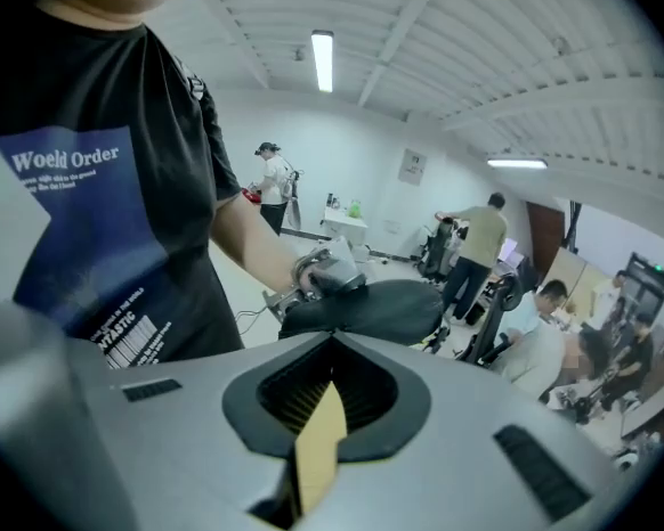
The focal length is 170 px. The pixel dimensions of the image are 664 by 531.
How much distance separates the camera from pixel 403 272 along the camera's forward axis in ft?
10.369

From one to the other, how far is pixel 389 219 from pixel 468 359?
293.8 cm

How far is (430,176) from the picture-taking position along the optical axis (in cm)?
282.1

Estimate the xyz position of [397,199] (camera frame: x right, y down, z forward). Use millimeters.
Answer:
(1293, -1271, 3080)

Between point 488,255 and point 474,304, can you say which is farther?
point 474,304

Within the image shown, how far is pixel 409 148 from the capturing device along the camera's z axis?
2.596 m

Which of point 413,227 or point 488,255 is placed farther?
point 413,227

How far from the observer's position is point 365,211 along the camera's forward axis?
10.481 ft

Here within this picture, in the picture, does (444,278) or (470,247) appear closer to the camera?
(470,247)

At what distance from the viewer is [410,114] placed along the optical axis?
2288 millimetres

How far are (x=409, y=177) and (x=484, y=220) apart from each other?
1814 millimetres

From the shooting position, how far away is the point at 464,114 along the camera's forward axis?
163.2cm

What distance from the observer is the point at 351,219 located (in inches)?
100.62

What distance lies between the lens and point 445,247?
80.97 inches

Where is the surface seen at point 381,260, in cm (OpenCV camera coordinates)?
(101.2, -9.7, 341.4)

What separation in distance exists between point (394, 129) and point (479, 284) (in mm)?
2938

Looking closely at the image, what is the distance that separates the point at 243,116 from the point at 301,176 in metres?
1.647
